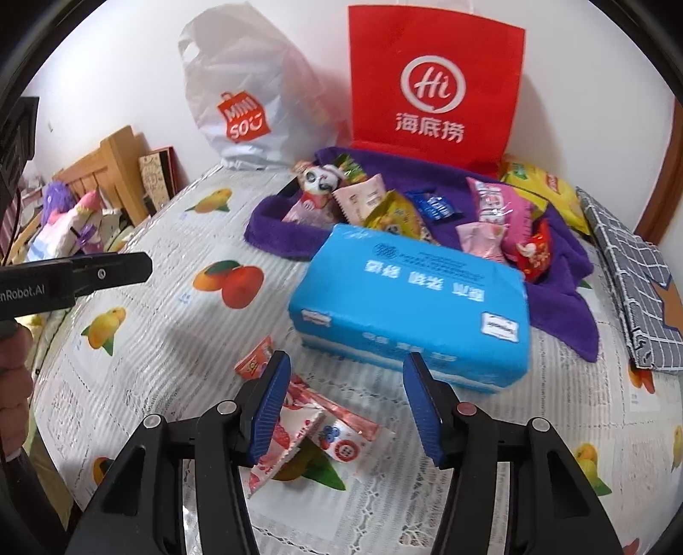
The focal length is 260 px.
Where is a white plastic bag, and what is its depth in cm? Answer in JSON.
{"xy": [243, 107], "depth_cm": 31.3}
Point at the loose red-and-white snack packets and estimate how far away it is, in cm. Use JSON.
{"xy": [307, 423], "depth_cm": 13.2}
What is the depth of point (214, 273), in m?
0.251
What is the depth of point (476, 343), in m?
0.136
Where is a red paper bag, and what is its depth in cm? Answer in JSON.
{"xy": [436, 81], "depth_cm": 24.4}
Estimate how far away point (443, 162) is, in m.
0.327
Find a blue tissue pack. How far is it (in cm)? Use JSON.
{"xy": [410, 308], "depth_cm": 15.0}
